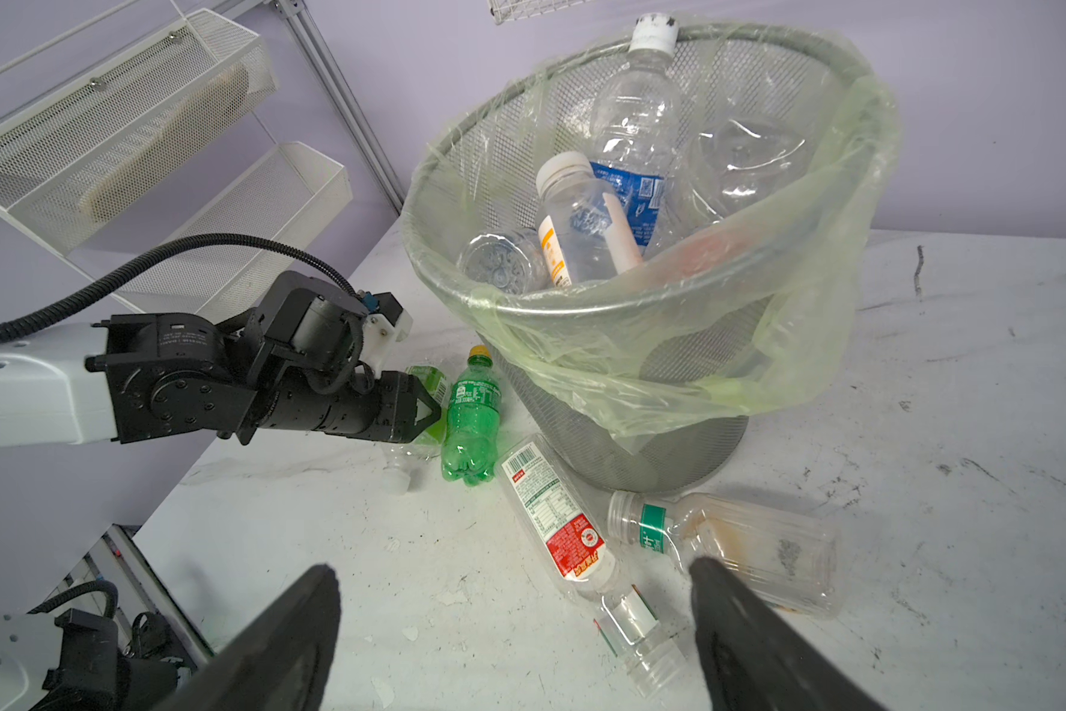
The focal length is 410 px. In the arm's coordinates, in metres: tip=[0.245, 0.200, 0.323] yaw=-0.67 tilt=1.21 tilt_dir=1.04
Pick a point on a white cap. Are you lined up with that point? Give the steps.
White cap: at (569, 159)
Going straight down, the gripper lands at: (633, 679)
Error right in the picture ≈ 0.034 m (as if seen from straight overhead; perspective puts the point's pixel left of the landing spot)
Error up in the picture ≈ 0.247 m
Picture right, in the arm's axes = (cos(yaw), sin(yaw)) = (cos(-0.67), sin(-0.67)) = (0.784, -0.621)
Picture up, in the arm's axes = (-sin(yaw), cos(yaw)) = (0.621, 0.784)
Move = error right · picture right + error up · picture up = 0.034 · (0.784, -0.621) + 0.247 · (0.621, 0.784) = (0.180, 0.173) m
Goal = tip + move = (0.245, 0.200) + (0.180, 0.173) = (0.425, 0.373) m
Length of the move = √(0.180² + 0.173²) = 0.250 m
Lined up (within 0.02 m)? 0.250 ≥ 0.02, so no
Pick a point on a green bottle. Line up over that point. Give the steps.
Green bottle: at (473, 404)
Going straight down, the gripper lands at: (633, 679)
Error right in the picture ≈ -0.124 m
Error up in the picture ≈ 0.229 m
Picture right, in the arm's axes = (cos(yaw), sin(yaw)) = (cos(-0.67), sin(-0.67)) = (0.784, -0.621)
Picture up, in the arm's axes = (-sin(yaw), cos(yaw)) = (0.621, 0.784)
Move = error right · picture right + error up · picture up = -0.124 · (0.784, -0.621) + 0.229 · (0.621, 0.784) = (0.045, 0.257) m
Goal = tip + move = (0.245, 0.200) + (0.045, 0.257) = (0.290, 0.457) m
Length of the move = √(0.045² + 0.257²) = 0.261 m
Lined up before moving (within 0.02 m)? 0.261 ≥ 0.02, so no
